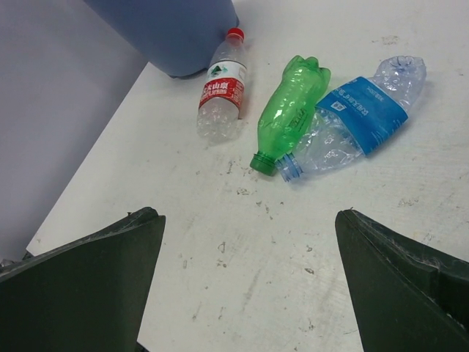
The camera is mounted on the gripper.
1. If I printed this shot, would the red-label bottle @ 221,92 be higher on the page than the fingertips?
yes
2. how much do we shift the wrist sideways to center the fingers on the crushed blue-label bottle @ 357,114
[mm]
119 millimetres right
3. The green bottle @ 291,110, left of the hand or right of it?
right
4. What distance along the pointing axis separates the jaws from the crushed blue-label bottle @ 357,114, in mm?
202 millimetres
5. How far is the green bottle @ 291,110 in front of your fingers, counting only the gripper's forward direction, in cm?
23.4 centimetres
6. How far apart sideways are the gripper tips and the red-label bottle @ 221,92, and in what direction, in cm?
4.7 centimetres left
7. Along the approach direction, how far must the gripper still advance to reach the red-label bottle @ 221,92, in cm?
33.0 centimetres
